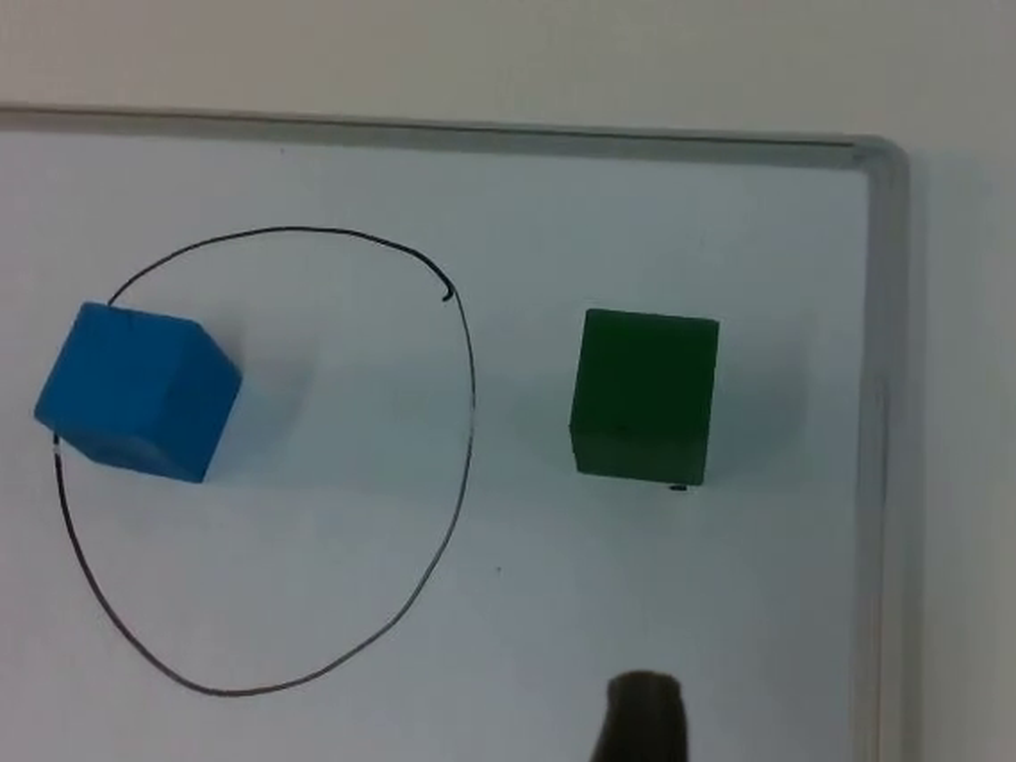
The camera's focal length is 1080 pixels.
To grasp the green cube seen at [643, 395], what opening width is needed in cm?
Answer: 4.8cm
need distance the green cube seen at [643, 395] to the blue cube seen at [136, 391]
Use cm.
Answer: 18.7cm
